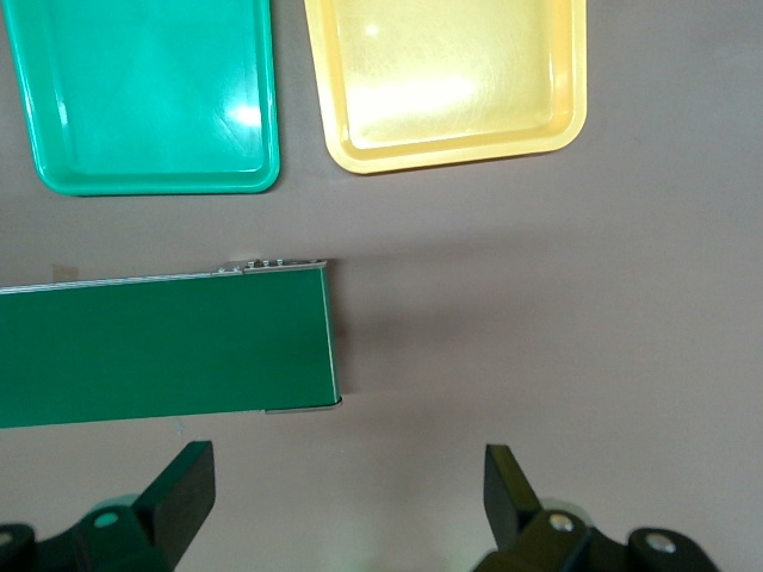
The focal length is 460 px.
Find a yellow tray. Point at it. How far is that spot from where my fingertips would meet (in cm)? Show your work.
Where the fingertips would meet: at (354, 455), depth ~ 16.4 cm
Yellow tray: at (430, 82), depth ~ 47.7 cm
Forward = object depth - fingertip depth = 47.7 - 16.4 = 31.3 cm
Right of the fingertips ~ 5.9 cm
Down from the fingertips ~ -27.3 cm
Distance = sqrt(forward**2 + right**2 + down**2) = sqrt(31.3**2 + 5.9**2 + (-27.3)**2) = 41.9 cm
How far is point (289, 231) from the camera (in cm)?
51.5
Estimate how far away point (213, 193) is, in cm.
50.3
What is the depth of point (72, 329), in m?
0.468
